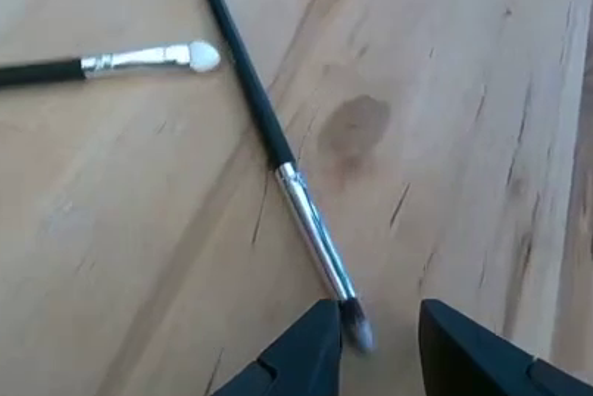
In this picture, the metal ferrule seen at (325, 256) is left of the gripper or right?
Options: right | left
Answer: left
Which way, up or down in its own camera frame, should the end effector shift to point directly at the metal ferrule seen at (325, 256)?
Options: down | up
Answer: up
